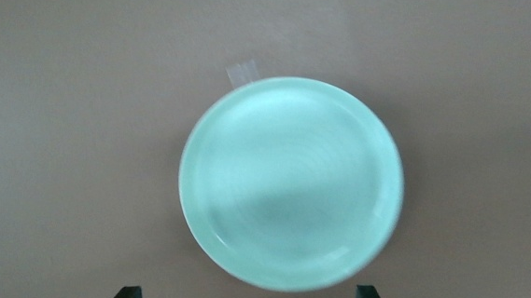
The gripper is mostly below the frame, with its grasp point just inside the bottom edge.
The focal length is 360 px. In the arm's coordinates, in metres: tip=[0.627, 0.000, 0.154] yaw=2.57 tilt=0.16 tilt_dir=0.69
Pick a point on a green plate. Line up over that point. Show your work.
Green plate: pixel (291, 182)
Where the gripper would land: (268, 186)
Offset right in the picture ≈ 0.020 m
Offset up in the picture ≈ 0.004 m
Picture right, in the arm's axes = (cos(yaw), sin(yaw)) = (cos(2.57), sin(2.57)) = (-0.841, 0.541)
Picture up, in the arm's axes = (-sin(yaw), cos(yaw)) = (-0.541, -0.841)
Move = offset right × picture right + offset up × picture up = 0.020 × (-0.841, 0.541) + 0.004 × (-0.541, -0.841) = (-0.019, 0.007) m
New position = tip + move = (0.627, 0.000) + (-0.019, 0.007) = (0.608, 0.007) m
Distance to move = √((-0.019)² + 0.007²) = 0.02025 m
Lined up before the move (within 0.02 m)? 0.02025 ≥ 0.02, so no
